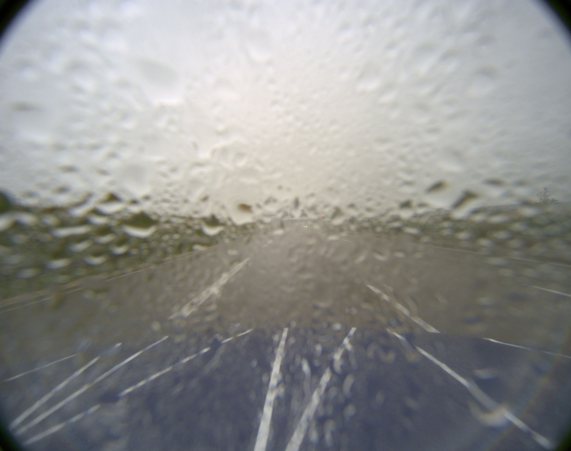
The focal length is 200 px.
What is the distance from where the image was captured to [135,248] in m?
13.5

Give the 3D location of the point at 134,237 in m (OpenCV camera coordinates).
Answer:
(-11.19, 0.70, 14.70)

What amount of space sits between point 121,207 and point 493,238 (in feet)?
84.5

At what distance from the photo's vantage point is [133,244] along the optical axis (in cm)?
1390

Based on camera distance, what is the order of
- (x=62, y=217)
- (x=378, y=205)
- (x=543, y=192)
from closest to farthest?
(x=378, y=205)
(x=62, y=217)
(x=543, y=192)

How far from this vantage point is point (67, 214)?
1252 cm

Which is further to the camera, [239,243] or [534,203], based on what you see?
[534,203]

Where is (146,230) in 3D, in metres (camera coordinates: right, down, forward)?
(-11.69, 0.25, 16.69)

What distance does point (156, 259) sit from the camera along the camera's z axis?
11.0 meters

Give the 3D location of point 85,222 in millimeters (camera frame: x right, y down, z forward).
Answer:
(-12699, -306, 12666)

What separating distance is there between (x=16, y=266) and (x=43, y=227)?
8.95 feet

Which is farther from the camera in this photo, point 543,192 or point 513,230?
point 543,192

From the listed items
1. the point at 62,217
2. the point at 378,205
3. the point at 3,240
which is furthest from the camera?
the point at 62,217

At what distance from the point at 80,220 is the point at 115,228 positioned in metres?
1.74

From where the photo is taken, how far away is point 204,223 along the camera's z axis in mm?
30377

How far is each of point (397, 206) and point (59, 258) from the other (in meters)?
14.0

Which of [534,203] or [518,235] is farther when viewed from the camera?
[534,203]

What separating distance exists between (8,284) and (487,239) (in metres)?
18.1

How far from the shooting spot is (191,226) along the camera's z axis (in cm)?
2479

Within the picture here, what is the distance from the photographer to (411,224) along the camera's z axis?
1867 centimetres

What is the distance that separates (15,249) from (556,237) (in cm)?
2166

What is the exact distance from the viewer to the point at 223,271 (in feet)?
24.9

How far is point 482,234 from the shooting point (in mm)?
11388
